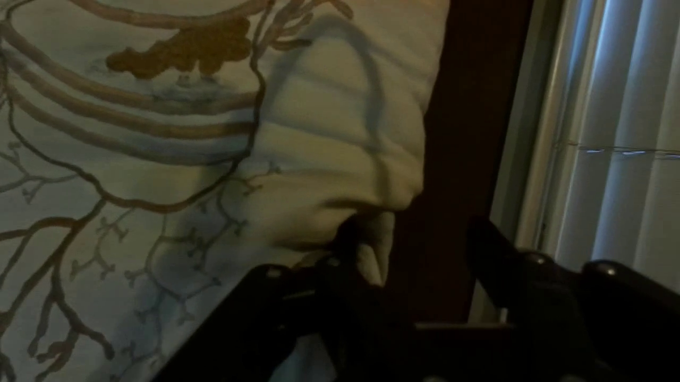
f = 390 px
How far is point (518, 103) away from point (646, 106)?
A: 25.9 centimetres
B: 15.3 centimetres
B
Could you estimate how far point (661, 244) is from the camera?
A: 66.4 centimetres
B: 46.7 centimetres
B
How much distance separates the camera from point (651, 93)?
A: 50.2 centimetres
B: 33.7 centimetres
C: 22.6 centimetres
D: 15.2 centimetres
A
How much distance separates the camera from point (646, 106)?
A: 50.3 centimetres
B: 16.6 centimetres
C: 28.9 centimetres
A
